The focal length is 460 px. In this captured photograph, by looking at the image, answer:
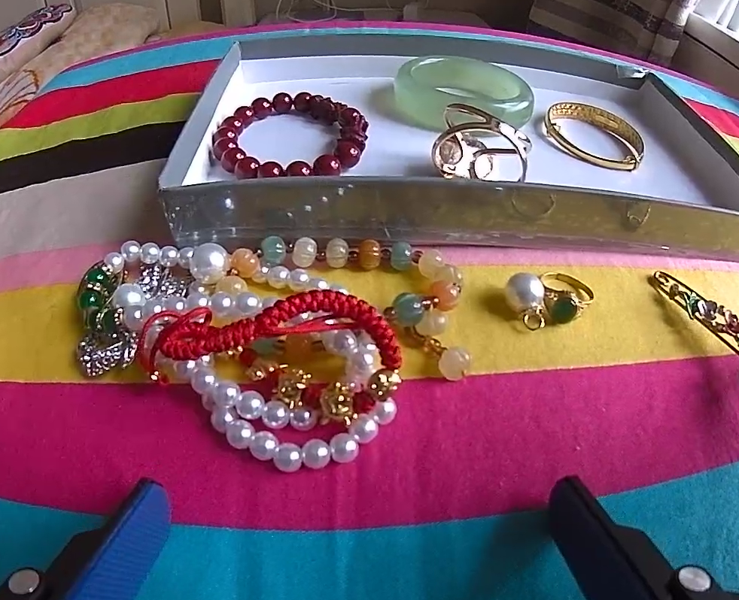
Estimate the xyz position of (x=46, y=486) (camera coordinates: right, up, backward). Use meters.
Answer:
(-0.098, -0.053, -0.106)

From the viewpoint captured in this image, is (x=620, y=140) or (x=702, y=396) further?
(x=620, y=140)

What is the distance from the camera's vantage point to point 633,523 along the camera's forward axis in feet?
0.344

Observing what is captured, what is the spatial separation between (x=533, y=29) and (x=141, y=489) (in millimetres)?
959

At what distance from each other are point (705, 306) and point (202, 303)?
18.6 cm

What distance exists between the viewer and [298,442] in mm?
119

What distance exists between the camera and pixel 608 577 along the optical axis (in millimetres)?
71

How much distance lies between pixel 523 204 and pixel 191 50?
33.1 cm

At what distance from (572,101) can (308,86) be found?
0.567 ft

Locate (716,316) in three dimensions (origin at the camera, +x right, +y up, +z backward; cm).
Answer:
(13.7, -0.2, -14.6)

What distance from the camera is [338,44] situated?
0.260 m

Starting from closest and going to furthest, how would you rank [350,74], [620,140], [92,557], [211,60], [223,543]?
1. [92,557]
2. [223,543]
3. [620,140]
4. [350,74]
5. [211,60]

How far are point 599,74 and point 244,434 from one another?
0.320m

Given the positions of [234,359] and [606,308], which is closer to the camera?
[234,359]

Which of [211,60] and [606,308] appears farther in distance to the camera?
[211,60]

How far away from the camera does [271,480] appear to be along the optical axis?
114mm

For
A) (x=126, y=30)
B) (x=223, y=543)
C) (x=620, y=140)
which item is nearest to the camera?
(x=223, y=543)

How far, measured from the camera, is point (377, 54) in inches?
10.47

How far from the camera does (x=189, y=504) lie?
0.108 metres

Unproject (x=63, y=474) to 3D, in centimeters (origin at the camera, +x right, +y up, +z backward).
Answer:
(-9.2, -4.9, -11.0)

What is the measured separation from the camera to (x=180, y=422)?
0.404 ft

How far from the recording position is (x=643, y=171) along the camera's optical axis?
0.221 m

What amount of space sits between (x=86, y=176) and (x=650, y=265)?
0.279 m
